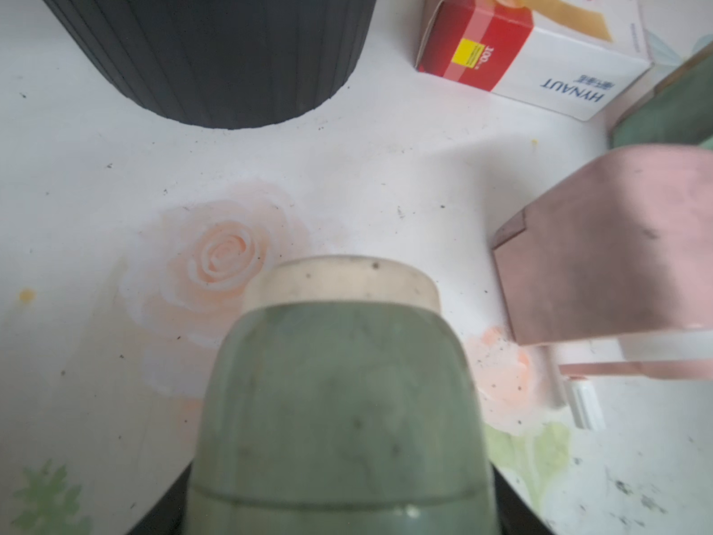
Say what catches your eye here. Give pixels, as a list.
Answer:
- grey-green pencil sharpener (342, 380)

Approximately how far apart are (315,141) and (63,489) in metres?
0.19

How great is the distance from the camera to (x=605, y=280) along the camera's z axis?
4.45 inches

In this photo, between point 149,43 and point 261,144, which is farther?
point 261,144

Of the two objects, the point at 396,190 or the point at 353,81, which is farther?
the point at 353,81

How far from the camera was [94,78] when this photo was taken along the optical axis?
17.1cm

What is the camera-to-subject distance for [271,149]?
176mm

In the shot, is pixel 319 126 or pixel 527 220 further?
pixel 319 126

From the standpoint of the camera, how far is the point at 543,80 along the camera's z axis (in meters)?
0.20

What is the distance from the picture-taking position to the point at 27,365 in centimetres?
12.5

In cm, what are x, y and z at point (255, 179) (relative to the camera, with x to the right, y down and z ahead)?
(-5.8, -4.7, 16.9)

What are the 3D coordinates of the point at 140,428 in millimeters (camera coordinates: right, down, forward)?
(-92, 63, 125)

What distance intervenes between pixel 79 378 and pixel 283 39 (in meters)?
0.17

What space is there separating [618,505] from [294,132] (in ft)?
0.81

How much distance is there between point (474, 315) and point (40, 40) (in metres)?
0.30

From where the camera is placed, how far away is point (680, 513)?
155 mm

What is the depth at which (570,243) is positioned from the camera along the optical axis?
4.96 inches

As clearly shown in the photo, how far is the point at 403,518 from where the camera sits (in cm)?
5.2
